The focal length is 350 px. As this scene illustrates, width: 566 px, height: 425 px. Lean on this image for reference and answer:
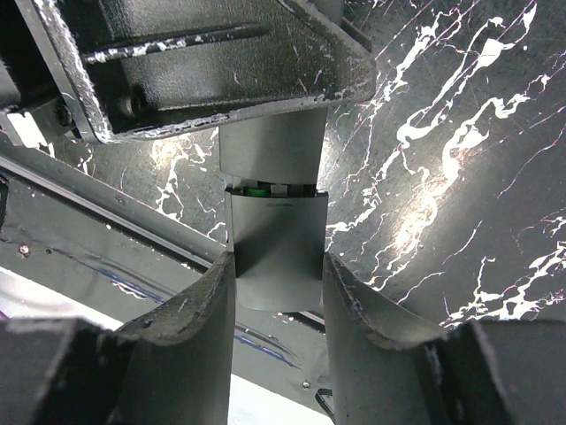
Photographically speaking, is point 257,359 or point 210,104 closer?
point 210,104

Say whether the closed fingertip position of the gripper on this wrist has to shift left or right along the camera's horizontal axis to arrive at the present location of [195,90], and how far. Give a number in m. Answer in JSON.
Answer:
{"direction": "left", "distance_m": 0.026}

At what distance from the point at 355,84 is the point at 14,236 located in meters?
0.41

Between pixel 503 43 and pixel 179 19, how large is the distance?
0.804ft

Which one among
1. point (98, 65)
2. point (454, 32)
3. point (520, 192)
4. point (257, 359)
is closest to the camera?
point (98, 65)

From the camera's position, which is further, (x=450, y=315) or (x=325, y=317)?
(x=450, y=315)

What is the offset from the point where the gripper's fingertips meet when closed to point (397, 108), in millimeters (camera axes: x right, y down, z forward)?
(88, -103, 120)

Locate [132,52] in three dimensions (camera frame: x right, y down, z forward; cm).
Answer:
(-4.0, -4.3, 9.0)

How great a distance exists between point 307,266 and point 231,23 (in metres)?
0.10

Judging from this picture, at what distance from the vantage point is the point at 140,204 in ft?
1.11

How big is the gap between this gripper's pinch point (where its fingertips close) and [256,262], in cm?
1.2

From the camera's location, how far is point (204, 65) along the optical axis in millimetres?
100

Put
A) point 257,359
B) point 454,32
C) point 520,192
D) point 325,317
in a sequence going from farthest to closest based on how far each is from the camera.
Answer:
point 257,359 → point 520,192 → point 454,32 → point 325,317

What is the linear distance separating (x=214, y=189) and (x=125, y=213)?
0.10m

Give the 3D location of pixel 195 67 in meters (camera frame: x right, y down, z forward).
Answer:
(-0.026, -0.043, 0.100)

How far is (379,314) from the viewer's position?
0.08m

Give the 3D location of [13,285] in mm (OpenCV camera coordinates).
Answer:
(-321, 81, 402)

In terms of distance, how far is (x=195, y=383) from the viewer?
68mm

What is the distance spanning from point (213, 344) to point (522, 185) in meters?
0.30

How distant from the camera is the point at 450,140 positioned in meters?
0.28

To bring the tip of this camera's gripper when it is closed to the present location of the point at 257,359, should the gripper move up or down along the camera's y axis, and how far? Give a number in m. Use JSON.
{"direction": "down", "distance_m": 0.149}

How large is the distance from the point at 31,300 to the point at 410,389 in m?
0.49

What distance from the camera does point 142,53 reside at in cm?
9.1

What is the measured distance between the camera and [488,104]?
0.853ft

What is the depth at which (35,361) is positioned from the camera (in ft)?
0.10

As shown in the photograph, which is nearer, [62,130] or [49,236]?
[62,130]

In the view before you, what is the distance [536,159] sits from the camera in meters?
0.27
